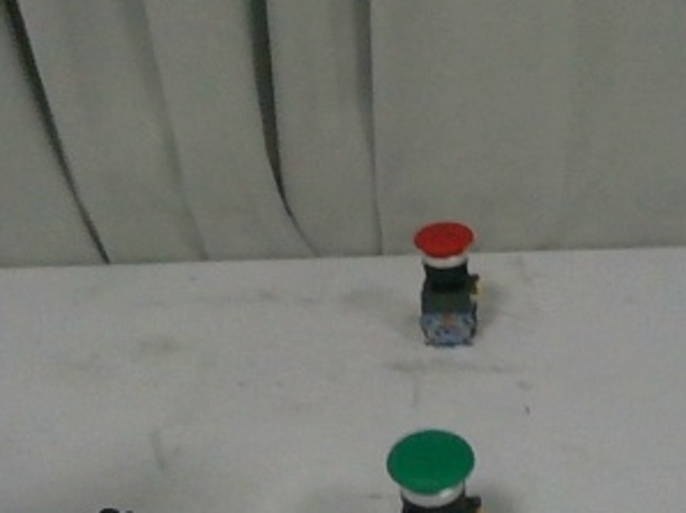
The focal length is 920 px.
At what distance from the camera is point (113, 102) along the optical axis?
0.67m

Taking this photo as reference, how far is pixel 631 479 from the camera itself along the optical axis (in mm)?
474

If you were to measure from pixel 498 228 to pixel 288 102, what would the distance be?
18.3 cm

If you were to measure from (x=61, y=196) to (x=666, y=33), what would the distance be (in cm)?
46.1

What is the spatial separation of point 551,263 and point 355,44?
0.22 meters

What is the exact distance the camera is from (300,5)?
600 millimetres

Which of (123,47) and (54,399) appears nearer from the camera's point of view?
(54,399)

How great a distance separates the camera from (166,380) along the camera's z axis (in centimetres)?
60.9

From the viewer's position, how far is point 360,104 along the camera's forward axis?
2.105 feet

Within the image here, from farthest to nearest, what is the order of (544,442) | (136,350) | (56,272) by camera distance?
(56,272) > (136,350) > (544,442)

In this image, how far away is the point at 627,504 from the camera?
0.46 m

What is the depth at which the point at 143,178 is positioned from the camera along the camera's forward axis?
0.71m

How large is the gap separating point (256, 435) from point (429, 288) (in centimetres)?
14.5

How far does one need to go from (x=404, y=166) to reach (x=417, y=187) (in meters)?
0.02

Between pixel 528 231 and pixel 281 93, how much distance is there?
0.21 metres

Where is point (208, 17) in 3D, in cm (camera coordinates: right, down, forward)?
(-8.7, -15.6, 61.3)

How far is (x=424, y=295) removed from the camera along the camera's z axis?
1.949 feet

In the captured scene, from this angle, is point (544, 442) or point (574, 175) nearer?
point (544, 442)

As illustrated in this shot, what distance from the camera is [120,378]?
61.9cm

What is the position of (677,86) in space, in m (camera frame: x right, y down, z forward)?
(0.224, -0.114, 0.608)

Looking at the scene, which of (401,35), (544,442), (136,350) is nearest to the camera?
(544,442)

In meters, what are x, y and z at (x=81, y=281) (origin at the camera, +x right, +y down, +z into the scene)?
(-0.208, 0.021, 0.746)

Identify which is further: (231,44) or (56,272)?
(56,272)
